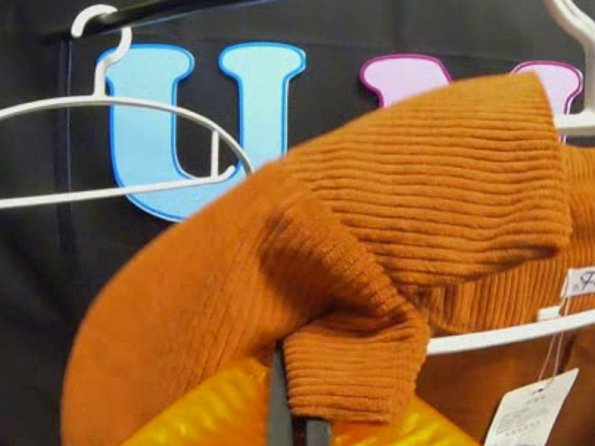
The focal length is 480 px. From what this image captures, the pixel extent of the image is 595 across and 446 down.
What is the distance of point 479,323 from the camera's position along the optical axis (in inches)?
6.82

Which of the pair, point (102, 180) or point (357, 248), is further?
point (102, 180)

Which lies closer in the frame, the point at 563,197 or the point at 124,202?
the point at 563,197

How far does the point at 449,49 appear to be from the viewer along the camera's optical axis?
623 mm

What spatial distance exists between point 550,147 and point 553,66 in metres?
0.644

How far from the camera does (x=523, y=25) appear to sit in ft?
1.997

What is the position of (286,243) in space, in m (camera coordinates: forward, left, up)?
(0.122, 0.003, -0.006)

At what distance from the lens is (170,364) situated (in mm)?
133

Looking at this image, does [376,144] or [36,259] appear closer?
[376,144]

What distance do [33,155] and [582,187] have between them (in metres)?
0.791

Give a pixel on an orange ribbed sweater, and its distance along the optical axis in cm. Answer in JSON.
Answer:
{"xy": [417, 239], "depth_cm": 11.5}

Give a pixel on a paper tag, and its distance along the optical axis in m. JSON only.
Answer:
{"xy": [529, 409], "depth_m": 0.200}

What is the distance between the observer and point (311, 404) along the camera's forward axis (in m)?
0.109

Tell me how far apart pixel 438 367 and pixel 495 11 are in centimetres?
65.0

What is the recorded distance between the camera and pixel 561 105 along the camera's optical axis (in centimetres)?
63.4

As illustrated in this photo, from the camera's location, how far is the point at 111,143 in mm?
695

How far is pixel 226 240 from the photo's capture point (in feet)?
0.443

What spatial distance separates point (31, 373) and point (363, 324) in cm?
98.5

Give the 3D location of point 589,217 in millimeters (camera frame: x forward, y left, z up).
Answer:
(178, -127, -4)
